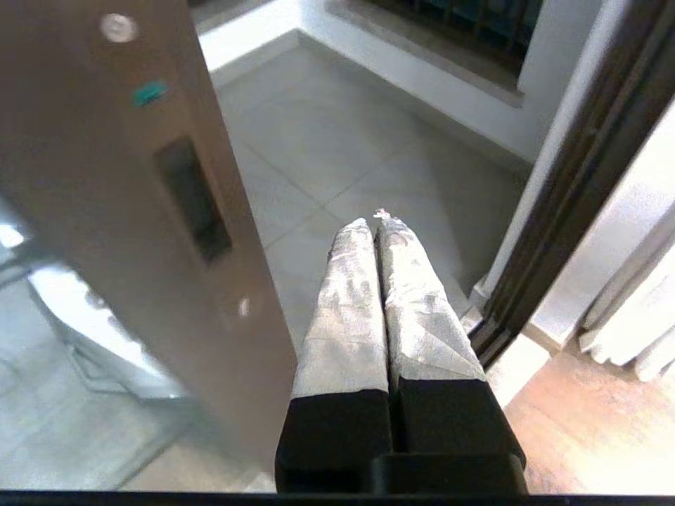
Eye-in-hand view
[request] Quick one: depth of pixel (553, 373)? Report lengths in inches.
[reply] It's roughly 48.5 inches from the lens.
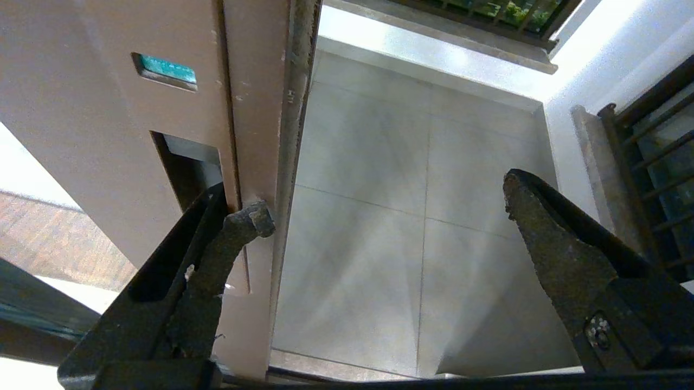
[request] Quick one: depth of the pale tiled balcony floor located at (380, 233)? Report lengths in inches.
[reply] It's roughly 51.4 inches from the lens.
